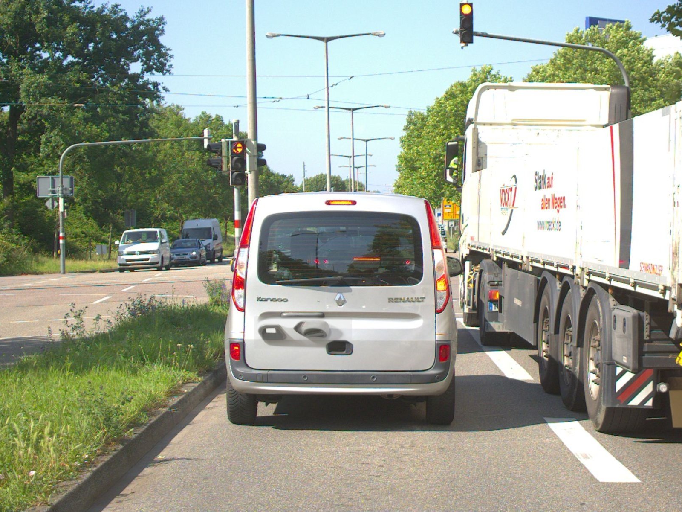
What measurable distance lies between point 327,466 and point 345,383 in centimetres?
140

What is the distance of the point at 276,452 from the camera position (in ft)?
32.9

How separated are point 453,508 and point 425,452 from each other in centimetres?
196

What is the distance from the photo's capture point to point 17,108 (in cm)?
7644

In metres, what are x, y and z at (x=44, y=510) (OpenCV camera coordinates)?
(-1.44, 1.23, 7.14)

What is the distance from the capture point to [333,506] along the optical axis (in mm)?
8026

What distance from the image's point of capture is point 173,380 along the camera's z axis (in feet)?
39.2

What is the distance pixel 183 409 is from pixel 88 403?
137 cm

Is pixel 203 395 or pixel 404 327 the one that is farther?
pixel 203 395

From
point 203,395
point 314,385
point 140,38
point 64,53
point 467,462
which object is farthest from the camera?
point 140,38

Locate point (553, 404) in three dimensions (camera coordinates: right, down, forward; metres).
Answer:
(1.86, 1.29, 12.72)

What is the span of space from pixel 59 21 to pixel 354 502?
225 ft

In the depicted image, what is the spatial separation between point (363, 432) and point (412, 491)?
2.54 m

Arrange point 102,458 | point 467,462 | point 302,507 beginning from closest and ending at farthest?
point 302,507
point 102,458
point 467,462

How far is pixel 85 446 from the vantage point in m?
8.53

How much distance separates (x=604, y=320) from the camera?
10867 mm

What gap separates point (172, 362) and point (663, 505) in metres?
6.58

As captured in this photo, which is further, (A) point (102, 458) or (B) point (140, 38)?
(B) point (140, 38)

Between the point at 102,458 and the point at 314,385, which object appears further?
the point at 314,385

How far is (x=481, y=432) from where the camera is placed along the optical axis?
10.9m

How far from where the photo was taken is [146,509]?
26.2 feet

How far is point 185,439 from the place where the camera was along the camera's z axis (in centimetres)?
1058

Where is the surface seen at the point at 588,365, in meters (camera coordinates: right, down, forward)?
(1.99, 0.88, 11.73)
